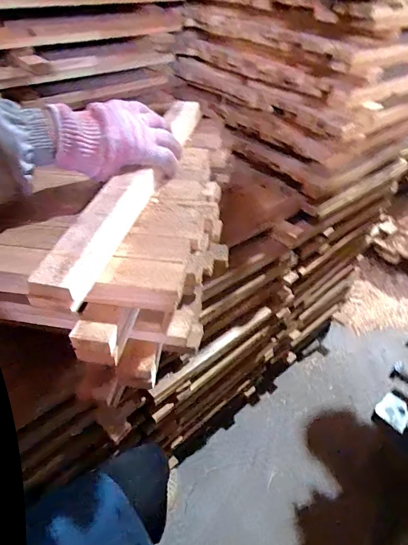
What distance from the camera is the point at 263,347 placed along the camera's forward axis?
113.2 cm

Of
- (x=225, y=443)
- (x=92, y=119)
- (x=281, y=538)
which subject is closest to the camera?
(x=92, y=119)

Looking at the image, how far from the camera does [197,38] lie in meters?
0.983

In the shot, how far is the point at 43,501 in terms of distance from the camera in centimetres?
59.2

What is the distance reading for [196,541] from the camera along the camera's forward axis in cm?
106.8

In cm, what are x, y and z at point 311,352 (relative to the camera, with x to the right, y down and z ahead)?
(44.8, 33.2, 154.0)

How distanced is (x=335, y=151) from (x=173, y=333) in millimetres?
655

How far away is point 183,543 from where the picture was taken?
3.472 ft

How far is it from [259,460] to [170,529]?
13.68 inches

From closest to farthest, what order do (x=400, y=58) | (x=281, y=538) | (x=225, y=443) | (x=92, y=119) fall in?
1. (x=92, y=119)
2. (x=400, y=58)
3. (x=281, y=538)
4. (x=225, y=443)

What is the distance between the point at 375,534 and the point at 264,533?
0.303m

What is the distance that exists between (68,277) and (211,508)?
42.95 inches

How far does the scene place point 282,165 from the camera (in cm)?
94.8

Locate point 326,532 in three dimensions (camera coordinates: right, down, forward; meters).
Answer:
(0.349, 0.740, 1.054)

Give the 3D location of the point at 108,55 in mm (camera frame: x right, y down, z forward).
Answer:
(-228, -519, 884)

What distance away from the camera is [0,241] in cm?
41.3

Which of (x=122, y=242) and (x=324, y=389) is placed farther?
(x=324, y=389)

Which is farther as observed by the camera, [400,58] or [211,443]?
[211,443]

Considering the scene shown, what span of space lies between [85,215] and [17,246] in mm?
86

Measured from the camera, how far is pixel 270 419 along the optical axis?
4.383ft

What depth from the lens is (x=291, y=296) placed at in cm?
104.1

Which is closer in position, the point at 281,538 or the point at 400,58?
the point at 400,58

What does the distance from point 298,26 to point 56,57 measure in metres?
0.542
